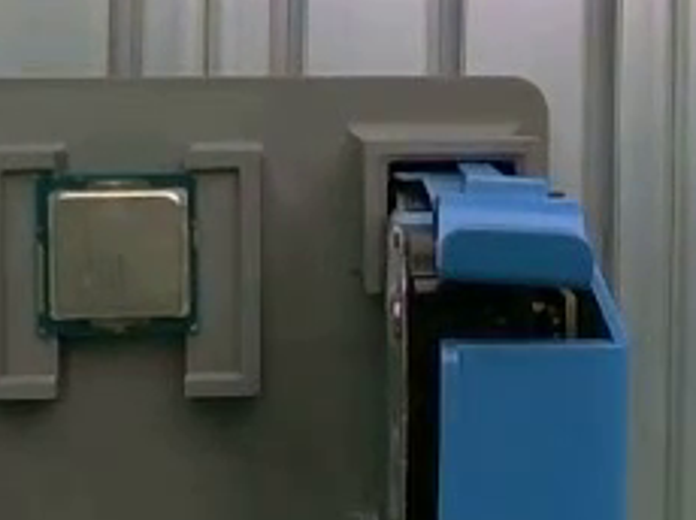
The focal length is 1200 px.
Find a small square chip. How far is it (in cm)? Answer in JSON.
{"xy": [116, 237], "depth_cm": 27.4}
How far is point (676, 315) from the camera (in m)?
0.307
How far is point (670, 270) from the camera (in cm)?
30.7
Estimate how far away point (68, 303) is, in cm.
27.4
